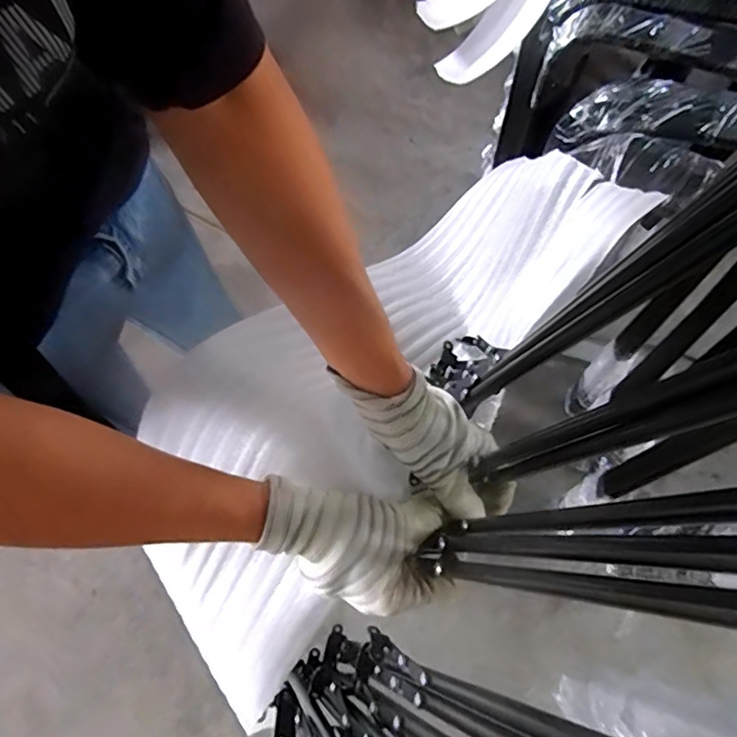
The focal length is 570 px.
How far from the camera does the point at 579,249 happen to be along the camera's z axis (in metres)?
0.420

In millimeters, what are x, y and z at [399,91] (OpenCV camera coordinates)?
(92, -817, 1655)

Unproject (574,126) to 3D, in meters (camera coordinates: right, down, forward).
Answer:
(0.190, -0.223, 0.513)

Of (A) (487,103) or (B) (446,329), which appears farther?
(A) (487,103)

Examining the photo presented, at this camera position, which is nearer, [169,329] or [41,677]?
[169,329]

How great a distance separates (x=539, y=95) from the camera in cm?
60.4

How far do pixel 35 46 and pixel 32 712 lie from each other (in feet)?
4.040

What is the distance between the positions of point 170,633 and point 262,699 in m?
0.754

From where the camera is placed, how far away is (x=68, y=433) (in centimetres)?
31.1

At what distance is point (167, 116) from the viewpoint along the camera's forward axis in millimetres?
304

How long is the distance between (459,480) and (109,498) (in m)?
0.207

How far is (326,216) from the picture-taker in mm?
327

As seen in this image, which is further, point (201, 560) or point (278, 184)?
point (201, 560)

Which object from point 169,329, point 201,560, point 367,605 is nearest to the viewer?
point 367,605

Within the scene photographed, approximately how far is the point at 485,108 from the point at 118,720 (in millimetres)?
1631

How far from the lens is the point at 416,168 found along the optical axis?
4.993 feet

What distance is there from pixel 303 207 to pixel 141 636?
1.092m

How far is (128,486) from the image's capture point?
0.310m

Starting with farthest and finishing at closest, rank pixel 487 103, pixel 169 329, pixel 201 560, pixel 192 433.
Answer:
1. pixel 487 103
2. pixel 169 329
3. pixel 201 560
4. pixel 192 433

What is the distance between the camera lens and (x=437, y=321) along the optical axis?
1.686ft

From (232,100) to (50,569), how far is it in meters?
1.171

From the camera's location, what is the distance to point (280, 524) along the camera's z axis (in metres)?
0.330

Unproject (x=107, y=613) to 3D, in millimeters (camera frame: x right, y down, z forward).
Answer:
(-517, 484, 1140)
